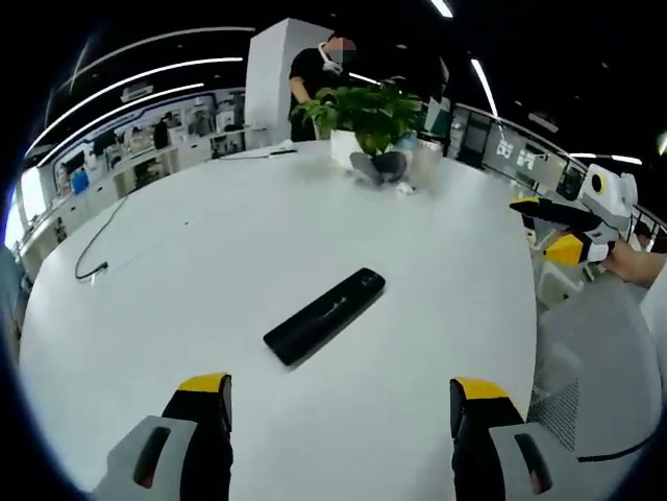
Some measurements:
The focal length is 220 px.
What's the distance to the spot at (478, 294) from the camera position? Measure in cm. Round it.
It's roughly 27 cm from the lens.
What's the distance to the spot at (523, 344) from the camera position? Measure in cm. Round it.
It's roughly 21 cm from the lens.
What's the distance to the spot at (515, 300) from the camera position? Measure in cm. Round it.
It's roughly 27 cm from the lens.
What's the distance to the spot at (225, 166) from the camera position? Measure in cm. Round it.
It's roughly 66 cm from the lens.
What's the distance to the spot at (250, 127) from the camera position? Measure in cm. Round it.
It's roughly 217 cm from the lens.
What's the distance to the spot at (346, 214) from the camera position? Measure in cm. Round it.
It's roughly 41 cm from the lens.
